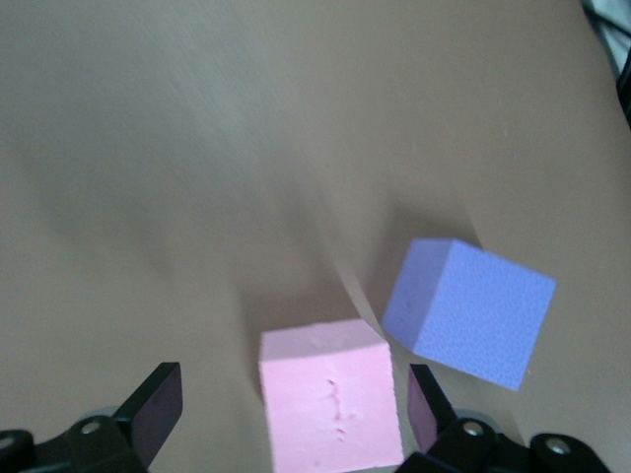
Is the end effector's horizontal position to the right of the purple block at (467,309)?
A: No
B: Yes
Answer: A
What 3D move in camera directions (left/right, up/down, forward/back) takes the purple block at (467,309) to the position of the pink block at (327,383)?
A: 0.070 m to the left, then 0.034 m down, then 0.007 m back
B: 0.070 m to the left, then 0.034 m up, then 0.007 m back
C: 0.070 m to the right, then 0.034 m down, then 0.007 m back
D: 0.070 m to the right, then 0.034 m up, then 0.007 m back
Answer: A
